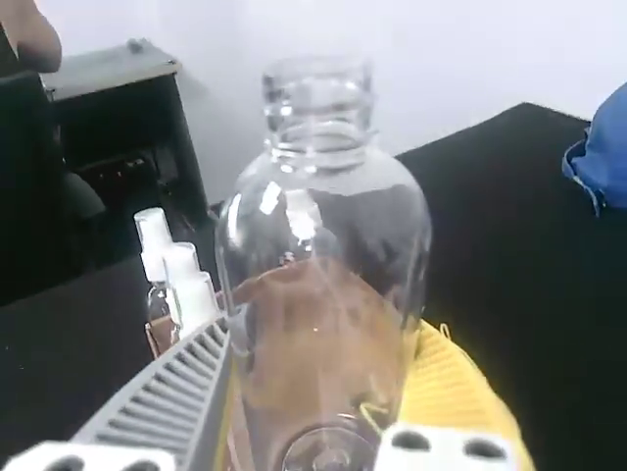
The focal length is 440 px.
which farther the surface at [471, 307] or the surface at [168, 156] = surface at [168, 156]
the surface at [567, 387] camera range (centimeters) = 31.3
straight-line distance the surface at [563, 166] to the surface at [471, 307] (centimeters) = 29.5
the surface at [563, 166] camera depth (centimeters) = 56.6
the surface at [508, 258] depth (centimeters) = 44.1
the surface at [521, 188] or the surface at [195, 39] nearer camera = surface at [521, 188]
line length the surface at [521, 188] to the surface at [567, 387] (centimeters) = 29.9
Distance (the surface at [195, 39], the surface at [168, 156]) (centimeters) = 43.7
